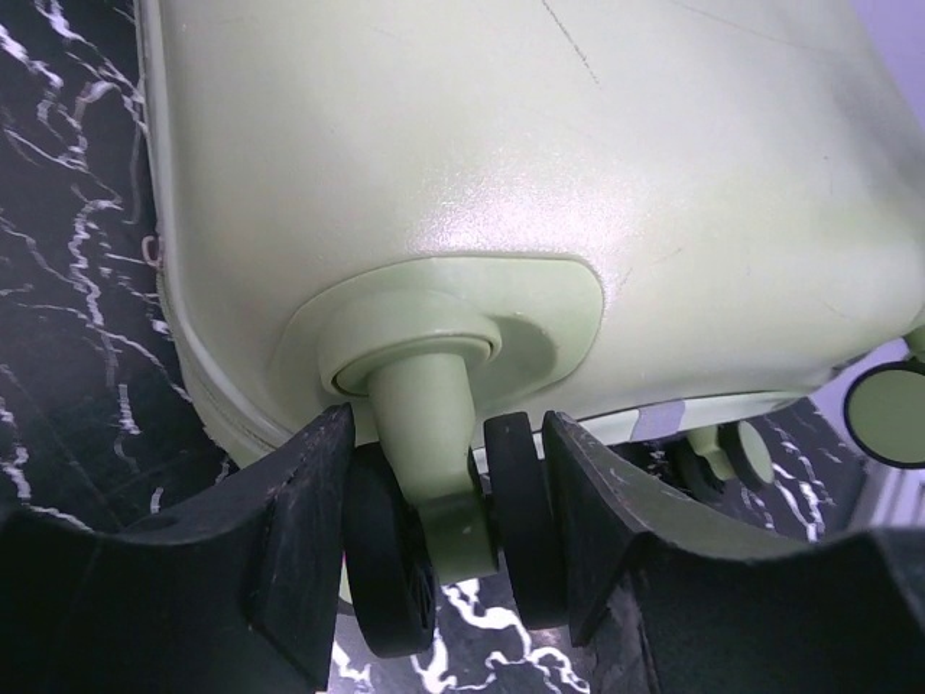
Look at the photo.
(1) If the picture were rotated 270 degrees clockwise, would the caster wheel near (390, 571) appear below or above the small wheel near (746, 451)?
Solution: below
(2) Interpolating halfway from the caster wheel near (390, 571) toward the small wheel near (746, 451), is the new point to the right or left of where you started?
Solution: right
